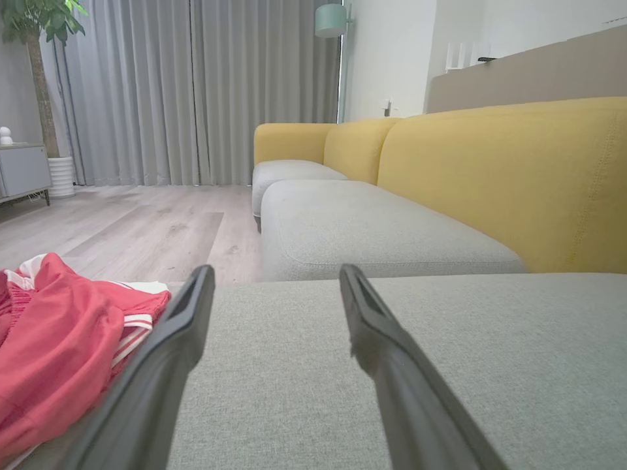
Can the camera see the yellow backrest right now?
yes
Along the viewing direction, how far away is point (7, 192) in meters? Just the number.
1.88
